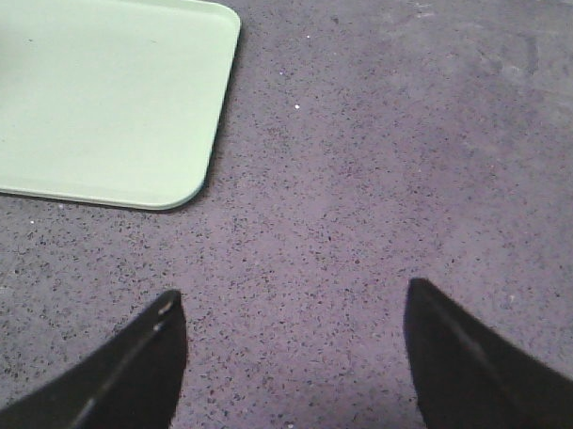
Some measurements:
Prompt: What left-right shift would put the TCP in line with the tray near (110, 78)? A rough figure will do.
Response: Roughly 17 centimetres left.

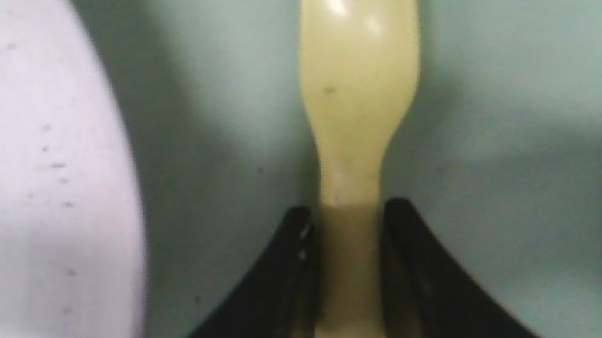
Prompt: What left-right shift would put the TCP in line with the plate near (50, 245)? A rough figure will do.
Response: Roughly 6 centimetres left.

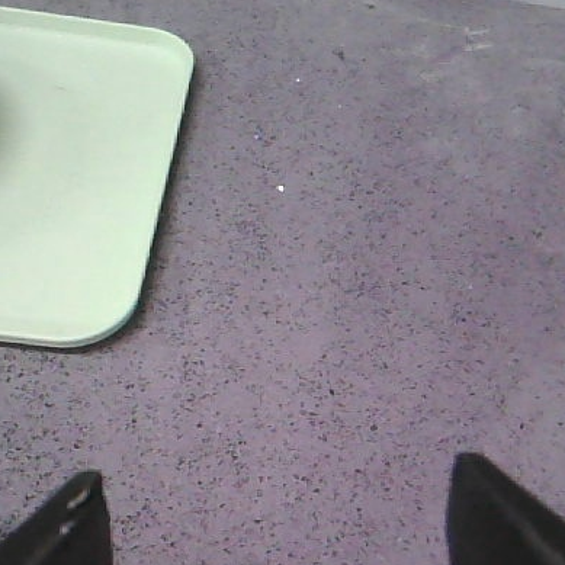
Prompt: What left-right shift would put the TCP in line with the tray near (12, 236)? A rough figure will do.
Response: Roughly 15 centimetres left.

